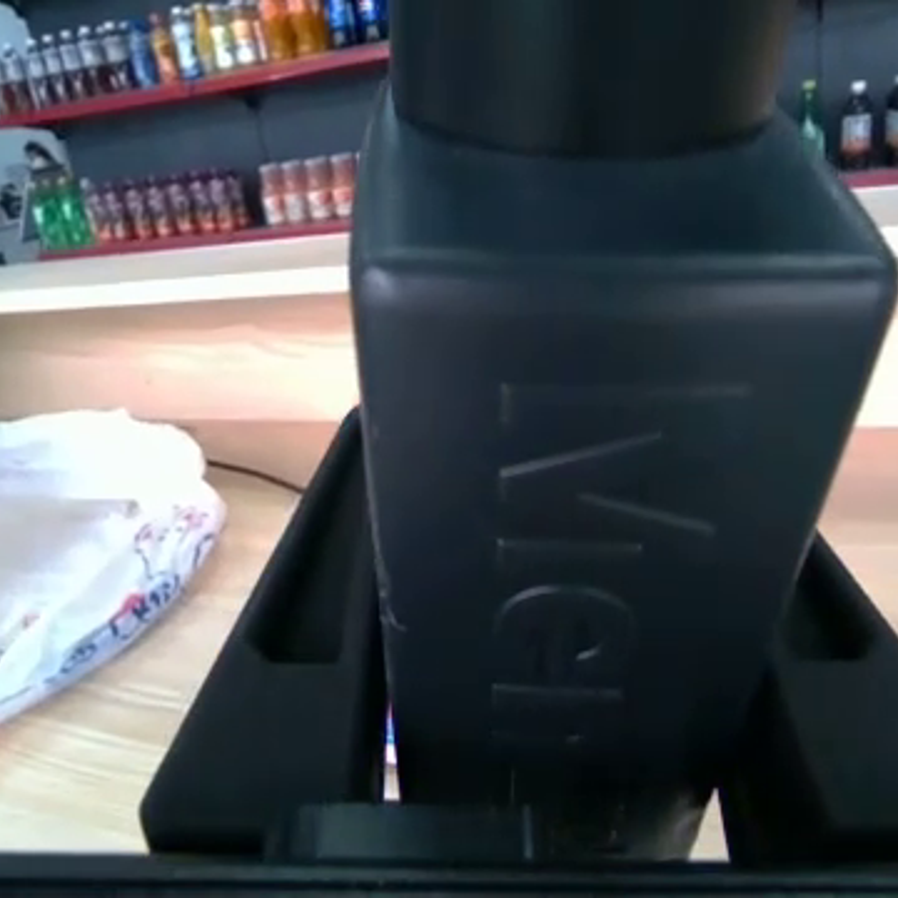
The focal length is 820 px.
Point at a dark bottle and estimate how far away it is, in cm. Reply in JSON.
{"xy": [619, 347], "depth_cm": 5.3}
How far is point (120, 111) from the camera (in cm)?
243.2
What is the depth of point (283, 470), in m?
0.726
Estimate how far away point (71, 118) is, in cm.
244.0
